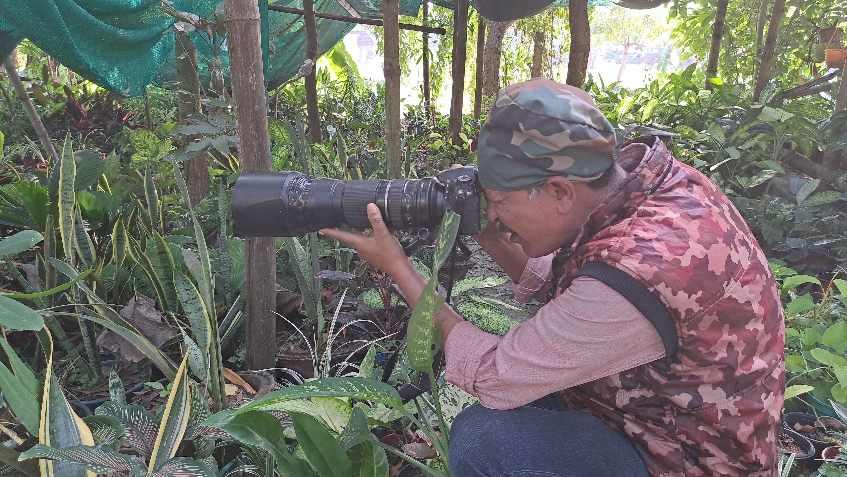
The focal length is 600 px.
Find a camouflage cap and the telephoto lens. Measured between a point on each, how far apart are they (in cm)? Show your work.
Camouflage cap: pixel (543, 137), depth ≈ 89.7 cm
Telephoto lens: pixel (351, 202), depth ≈ 108.4 cm
Difference across the image ≈ 32.2 cm
Depth difference = 108.4 − 89.7 = 18.7 cm
Total distance = √(difference across the image² + depth difference²) = √(32.2² + 18.7²) = 37.2 cm
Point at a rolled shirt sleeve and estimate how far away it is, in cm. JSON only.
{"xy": [553, 347], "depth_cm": 88.5}
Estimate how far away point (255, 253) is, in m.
1.240
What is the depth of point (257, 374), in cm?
132.7
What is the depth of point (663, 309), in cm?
84.6
